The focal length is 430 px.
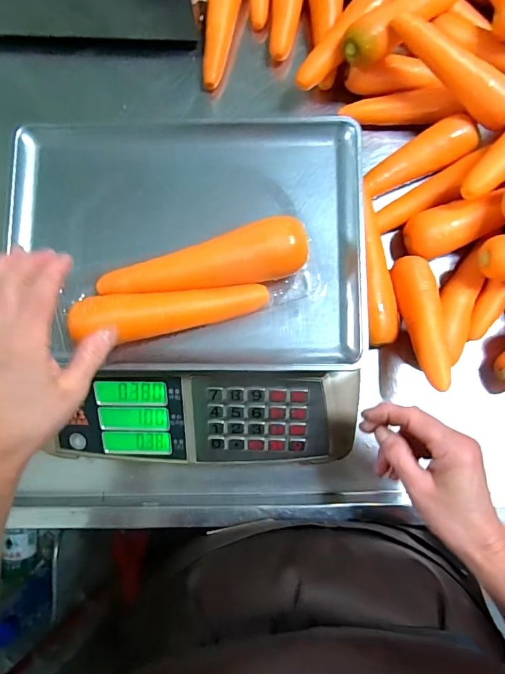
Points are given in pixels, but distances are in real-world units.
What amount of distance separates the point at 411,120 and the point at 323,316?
11.68 inches

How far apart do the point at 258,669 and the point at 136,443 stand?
29.2 centimetres

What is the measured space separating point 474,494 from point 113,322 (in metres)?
0.316

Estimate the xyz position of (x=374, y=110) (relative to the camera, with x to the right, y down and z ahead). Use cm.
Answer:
(14.8, -27.6, 52.6)

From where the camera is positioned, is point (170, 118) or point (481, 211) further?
point (170, 118)

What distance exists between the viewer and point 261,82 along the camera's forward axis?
0.572m

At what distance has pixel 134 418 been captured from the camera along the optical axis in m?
0.453

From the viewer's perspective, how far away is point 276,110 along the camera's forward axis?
0.561 metres

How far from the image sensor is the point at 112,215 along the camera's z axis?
0.427 metres

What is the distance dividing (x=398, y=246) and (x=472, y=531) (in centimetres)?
32.3

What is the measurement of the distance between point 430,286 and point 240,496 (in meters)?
0.310

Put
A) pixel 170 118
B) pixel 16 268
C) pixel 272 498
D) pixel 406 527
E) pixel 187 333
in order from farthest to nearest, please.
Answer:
1. pixel 170 118
2. pixel 272 498
3. pixel 406 527
4. pixel 187 333
5. pixel 16 268

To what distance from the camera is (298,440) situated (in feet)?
1.453

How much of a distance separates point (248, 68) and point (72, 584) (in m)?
1.007

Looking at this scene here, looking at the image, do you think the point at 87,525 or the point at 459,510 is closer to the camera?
the point at 459,510

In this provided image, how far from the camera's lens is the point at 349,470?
475mm

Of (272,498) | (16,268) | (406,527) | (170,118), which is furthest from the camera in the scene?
(170,118)

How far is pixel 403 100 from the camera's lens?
1.675 ft

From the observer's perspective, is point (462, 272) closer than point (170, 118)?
Yes

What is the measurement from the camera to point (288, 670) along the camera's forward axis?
0.204 m

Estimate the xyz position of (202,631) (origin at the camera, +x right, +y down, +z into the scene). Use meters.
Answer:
(-0.035, 0.209, 0.306)

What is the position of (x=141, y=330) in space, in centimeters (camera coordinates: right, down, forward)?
(-9.5, -0.6, 36.9)

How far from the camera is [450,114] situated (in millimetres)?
508
